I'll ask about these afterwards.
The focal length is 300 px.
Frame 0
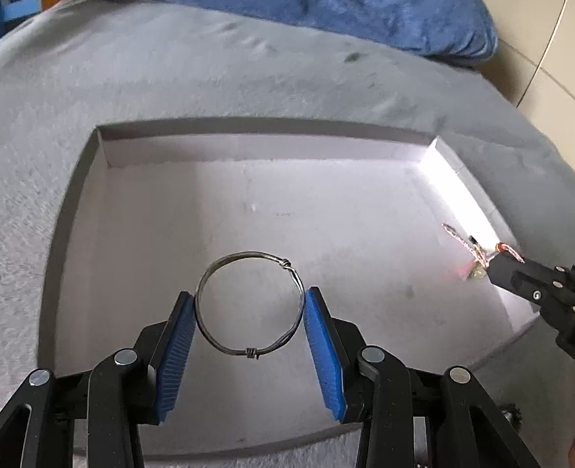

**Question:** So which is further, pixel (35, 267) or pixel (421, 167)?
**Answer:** pixel (421, 167)

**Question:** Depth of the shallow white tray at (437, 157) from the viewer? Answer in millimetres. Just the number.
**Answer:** 256

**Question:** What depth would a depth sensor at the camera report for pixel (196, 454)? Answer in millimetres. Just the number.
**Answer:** 102

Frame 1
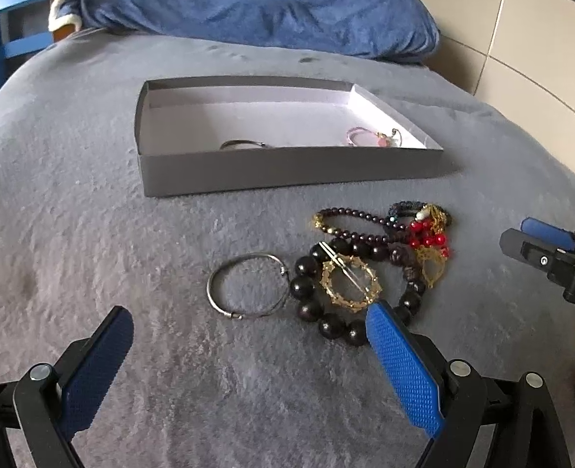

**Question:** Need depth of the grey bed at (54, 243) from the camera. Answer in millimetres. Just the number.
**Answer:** 156

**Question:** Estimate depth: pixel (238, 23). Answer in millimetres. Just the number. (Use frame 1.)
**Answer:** 775

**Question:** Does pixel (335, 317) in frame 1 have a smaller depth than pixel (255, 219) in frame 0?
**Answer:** yes

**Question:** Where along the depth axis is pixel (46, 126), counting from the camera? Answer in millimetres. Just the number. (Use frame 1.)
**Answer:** 247

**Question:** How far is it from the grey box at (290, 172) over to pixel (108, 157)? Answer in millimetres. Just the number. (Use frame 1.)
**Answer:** 162

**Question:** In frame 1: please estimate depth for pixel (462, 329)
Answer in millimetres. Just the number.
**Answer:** 168

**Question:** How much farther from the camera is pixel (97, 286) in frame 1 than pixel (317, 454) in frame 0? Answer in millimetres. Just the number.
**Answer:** 31

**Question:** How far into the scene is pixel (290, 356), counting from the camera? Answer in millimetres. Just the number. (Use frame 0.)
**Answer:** 141

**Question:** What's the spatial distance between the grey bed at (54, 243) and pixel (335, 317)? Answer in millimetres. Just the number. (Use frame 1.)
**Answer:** 180

